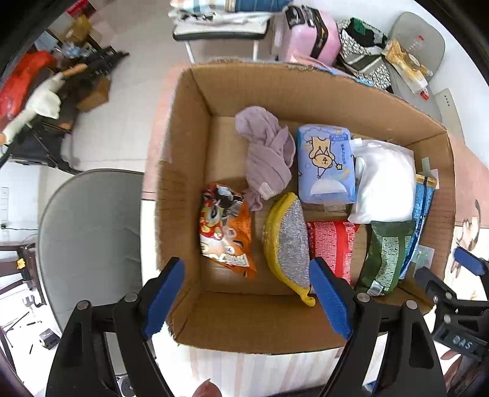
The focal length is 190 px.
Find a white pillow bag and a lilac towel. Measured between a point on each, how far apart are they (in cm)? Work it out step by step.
White pillow bag: pixel (385, 180), depth ≈ 17.6 cm
Lilac towel: pixel (266, 152), depth ≈ 19.4 cm
Offset in the image plane ≈ 14.8 cm
Depth offset = 19.4 - 17.6 = 1.8 cm
Distance = √(offset in the image plane² + depth offset²) = √(14.8² + 1.8²) = 14.9 cm
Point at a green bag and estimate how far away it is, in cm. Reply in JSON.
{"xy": [386, 256], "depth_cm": 17.9}
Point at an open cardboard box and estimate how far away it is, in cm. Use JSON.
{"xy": [189, 101], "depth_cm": 15.6}
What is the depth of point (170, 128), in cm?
13.3
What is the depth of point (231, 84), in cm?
16.3
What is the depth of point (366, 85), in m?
0.13
